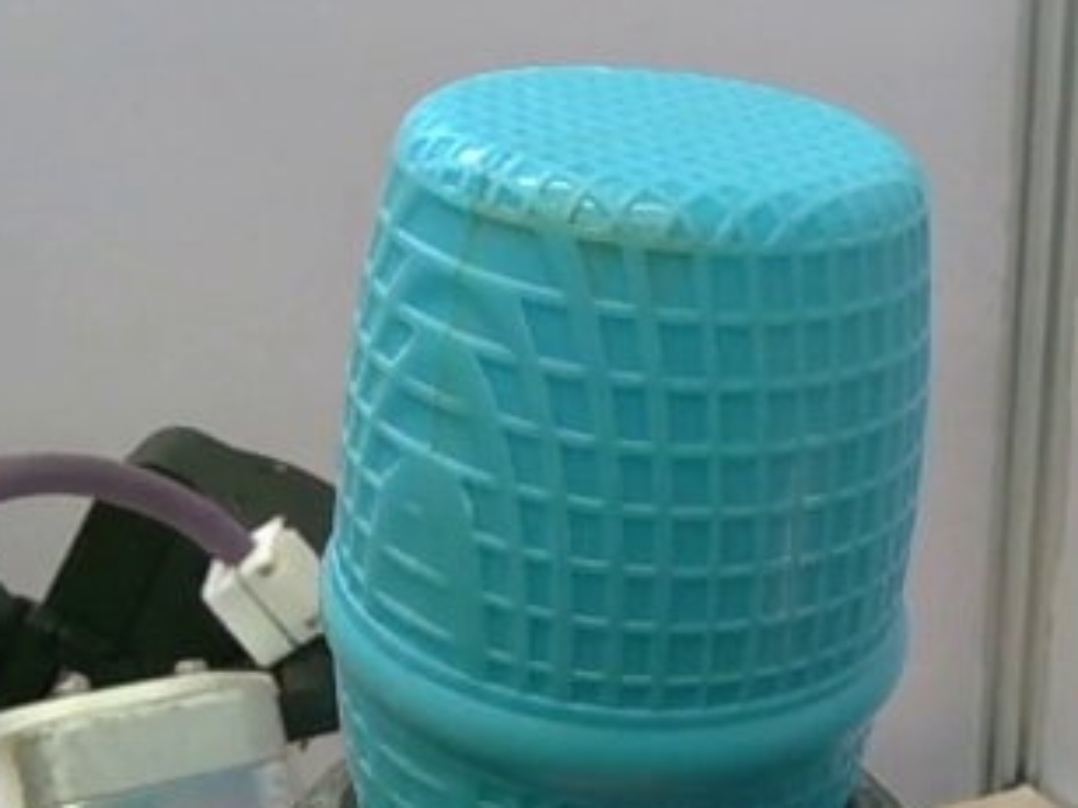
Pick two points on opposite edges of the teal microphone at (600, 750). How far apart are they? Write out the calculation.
Physical size ≈ 3.9 cm
Edge pixels: (343, 724), (855, 776)
Size in pixels = √((855 − 343)² + (776 − 724)²) = 515 px
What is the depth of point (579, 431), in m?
0.093
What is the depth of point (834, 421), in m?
0.098
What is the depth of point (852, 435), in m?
0.099
